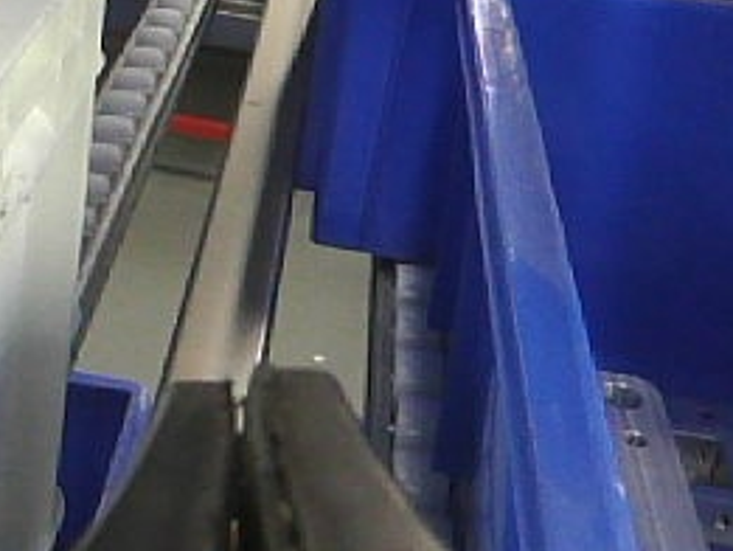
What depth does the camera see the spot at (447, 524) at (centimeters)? 53.9
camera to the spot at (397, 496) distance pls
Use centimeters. 10.2
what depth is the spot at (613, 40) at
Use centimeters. 59.1
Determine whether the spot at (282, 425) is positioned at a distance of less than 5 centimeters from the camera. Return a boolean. false
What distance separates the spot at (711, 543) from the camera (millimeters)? 519
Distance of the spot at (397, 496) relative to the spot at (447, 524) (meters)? 0.445
